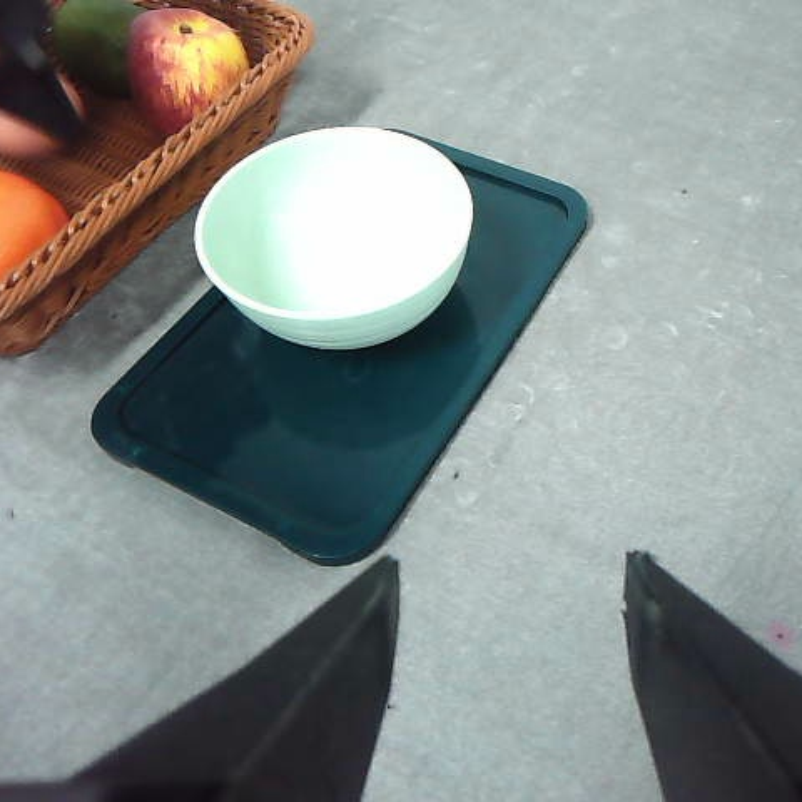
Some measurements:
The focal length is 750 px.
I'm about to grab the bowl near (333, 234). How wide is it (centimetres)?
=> 13 cm
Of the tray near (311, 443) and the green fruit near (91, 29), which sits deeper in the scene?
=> the green fruit
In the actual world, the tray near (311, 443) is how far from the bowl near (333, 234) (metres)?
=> 0.13 m
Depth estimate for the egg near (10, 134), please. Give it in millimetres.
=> 379 mm
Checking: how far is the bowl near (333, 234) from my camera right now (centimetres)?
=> 42 cm
